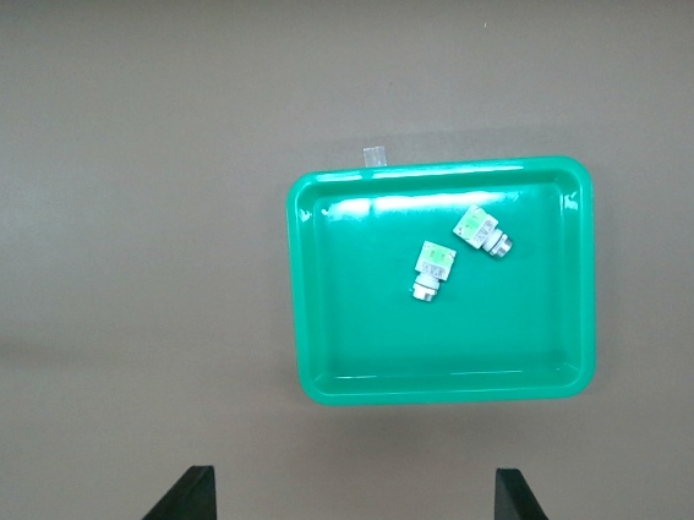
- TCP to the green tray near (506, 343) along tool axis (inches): 15.5
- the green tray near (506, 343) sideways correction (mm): right 150
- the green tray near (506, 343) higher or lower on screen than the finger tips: higher
